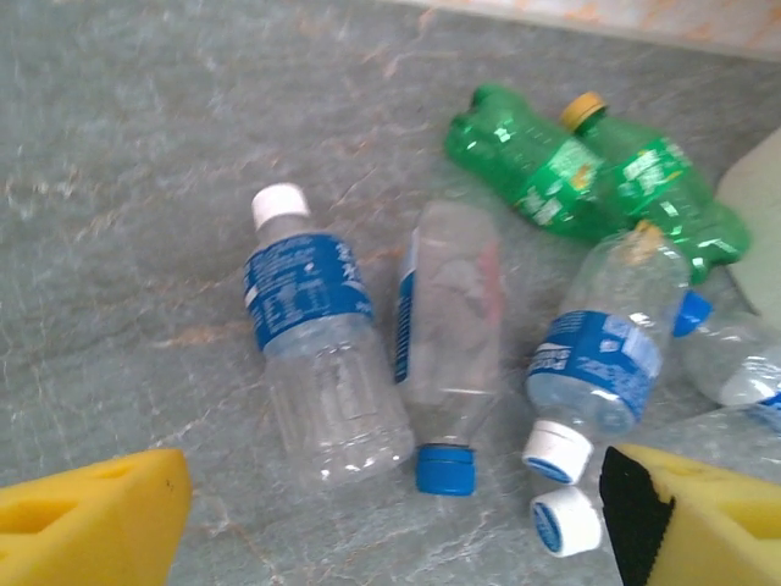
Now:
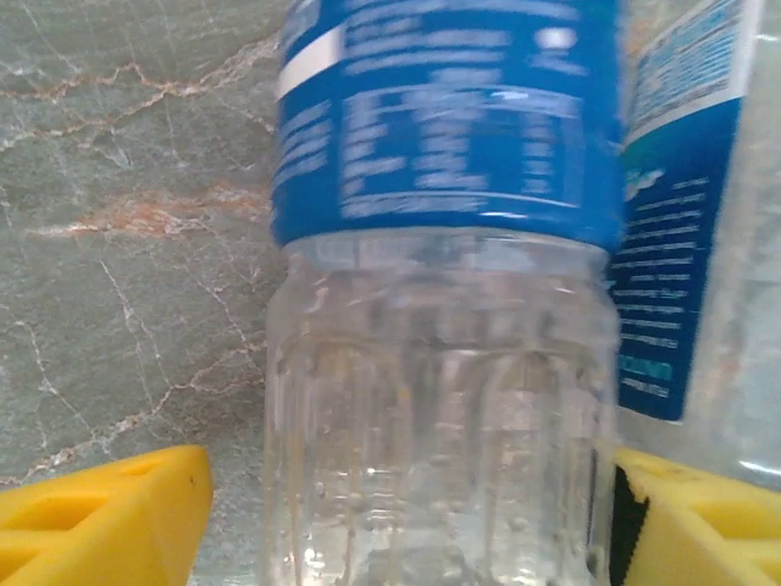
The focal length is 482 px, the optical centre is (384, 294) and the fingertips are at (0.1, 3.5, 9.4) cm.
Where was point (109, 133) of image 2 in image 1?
[184, 304]
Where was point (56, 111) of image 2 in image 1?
[164, 296]
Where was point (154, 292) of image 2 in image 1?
[202, 367]
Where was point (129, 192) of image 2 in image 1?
[192, 326]
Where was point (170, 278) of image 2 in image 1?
[209, 360]
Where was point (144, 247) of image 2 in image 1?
[198, 348]
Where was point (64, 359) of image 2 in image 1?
[162, 398]
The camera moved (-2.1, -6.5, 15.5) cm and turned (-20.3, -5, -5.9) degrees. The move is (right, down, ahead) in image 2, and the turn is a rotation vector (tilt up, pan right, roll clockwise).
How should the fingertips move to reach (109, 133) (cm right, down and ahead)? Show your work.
Same point in image 1: (184, 304)
Lens distortion: small
Corrected for the turn = (184, 304) rotated by (20.3, 5, 5.9) degrees = (230, 110)
Shift in x = 230 − 109 = 121 px
Pixels from centre = 230 − 384 = -154 px
Depth = (focal length × move right − pixels from centre × move ahead) / shift = (482 × (-2.1) − (-154) × 15.5) / 121 = (-1012.2 − (-2387)) / 121 = 1374.8 / 121 = 11.4 cm
Right of the camera = (x − centre x) × depth / focal length = (109 − 384) × 11.4 / 482 = -6.5 cm
Down from the camera = (y − centre y) × depth / focal length = (133 − 294) × 11.4 / 482 = -3.8 cm
From the fingertips = (right, down, depth) − fingertips = (-6.5, -3.8, 11.4) − (0.1, 3.5, 9.4) = (-6.6, -7.3, 2.0) cm
If I closed now, would that point be between the fingertips? no
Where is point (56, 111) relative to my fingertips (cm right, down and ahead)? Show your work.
Same point in image 1: (164, 296)
Lens distortion: small
Corrected for the turn = (164, 296) rotated by (20.3, 5, 5.9) degrees = (210, 99)
Shift in x = 210 − 56 = 154 px
Pixels from centre = 210 − 384 = -174 px
Depth = (focal length × move right − pixels from centre × move ahead) / shift = (482 × (-2.1) − (-174) × 15.5) / 154 = (-1012.2 − (-2697)) / 154 = 1684.8 / 154 = 10.9 cm
Right of the camera = (x − centre x) × depth / focal length = (56 − 384) × 10.9 / 482 = -7.4 cm
Down from the camera = (y − centre y) × depth / focal length = (111 − 294) × 10.9 / 482 = -4.1 cm
From the fingertips = (right, down, depth) − fingertips = (-7.4, -4.1, 10.9) − (0.1, 3.5, 9.4) = (-7.5, -7.6, 1.5) cm
If I closed now, would that point be between the fingertips? no
